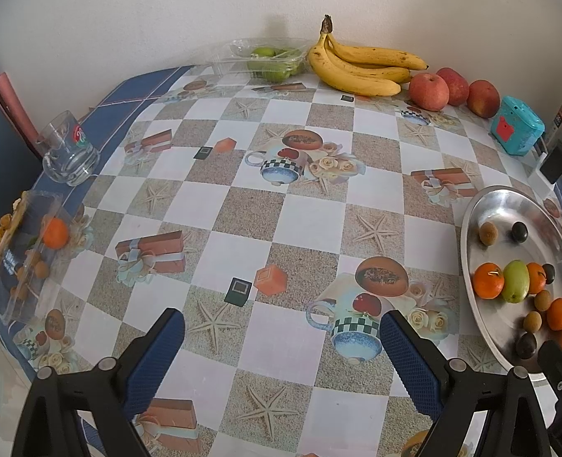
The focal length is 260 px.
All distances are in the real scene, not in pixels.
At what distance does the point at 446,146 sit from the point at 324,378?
0.348m

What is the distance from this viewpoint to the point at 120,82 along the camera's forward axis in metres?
0.579

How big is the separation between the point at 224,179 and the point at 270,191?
0.062 metres

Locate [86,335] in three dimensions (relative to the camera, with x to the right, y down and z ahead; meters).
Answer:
(-0.222, 0.120, 0.208)

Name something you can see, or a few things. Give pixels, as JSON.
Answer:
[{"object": "clear box", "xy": [23, 253]}]

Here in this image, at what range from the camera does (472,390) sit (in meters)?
0.049

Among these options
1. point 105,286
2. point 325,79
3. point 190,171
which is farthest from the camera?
point 325,79

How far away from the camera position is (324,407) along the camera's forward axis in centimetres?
16.9

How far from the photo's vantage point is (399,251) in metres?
0.236

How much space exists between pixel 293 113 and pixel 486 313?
0.366 m

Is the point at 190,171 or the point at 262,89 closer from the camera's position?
the point at 190,171

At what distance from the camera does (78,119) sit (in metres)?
0.717

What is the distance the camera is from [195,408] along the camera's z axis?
17.2 centimetres

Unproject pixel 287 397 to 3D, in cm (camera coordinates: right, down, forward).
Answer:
(0.6, 13.8, 17.6)

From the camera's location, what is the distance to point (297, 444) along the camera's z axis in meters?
0.152

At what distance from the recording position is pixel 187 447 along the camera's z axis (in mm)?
150

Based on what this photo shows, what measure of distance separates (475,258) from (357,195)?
15.6cm

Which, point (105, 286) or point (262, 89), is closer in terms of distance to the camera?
point (105, 286)
